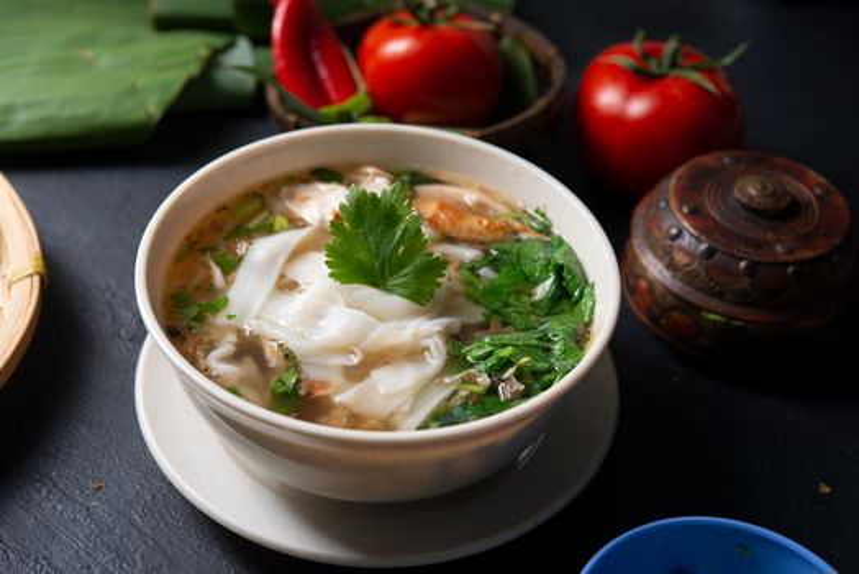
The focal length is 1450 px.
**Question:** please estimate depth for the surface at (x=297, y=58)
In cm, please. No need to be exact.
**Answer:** Around 68 centimetres.

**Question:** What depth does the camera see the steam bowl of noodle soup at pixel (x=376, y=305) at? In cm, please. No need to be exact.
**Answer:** Around 50 centimetres.

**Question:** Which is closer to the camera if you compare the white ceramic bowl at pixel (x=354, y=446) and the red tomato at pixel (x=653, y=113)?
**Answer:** The white ceramic bowl.

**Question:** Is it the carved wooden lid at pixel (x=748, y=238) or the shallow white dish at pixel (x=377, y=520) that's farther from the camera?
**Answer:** The carved wooden lid.

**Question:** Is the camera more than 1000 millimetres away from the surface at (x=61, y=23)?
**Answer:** Nope.

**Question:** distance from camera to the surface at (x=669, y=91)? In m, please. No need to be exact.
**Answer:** Around 0.63 metres.

